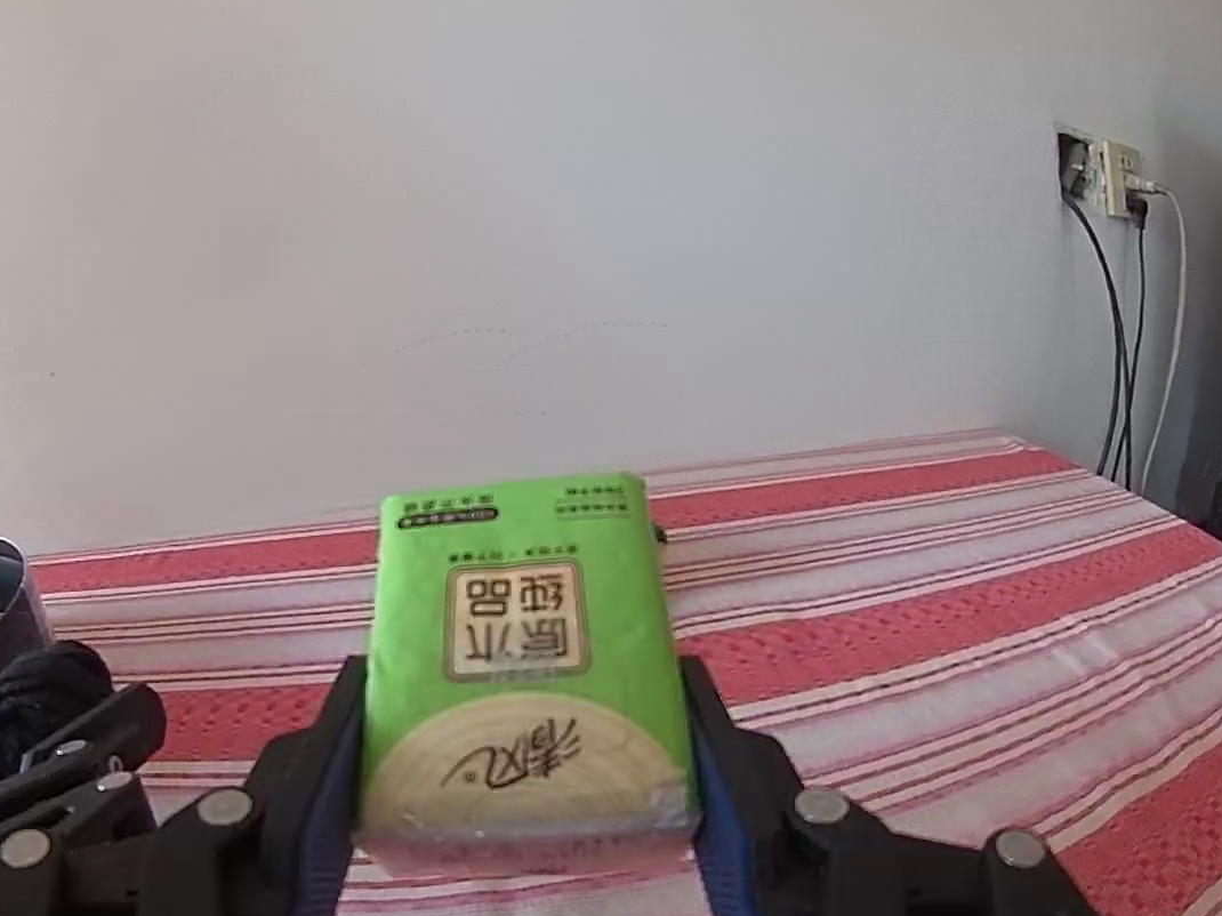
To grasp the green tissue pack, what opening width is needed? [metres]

0.045

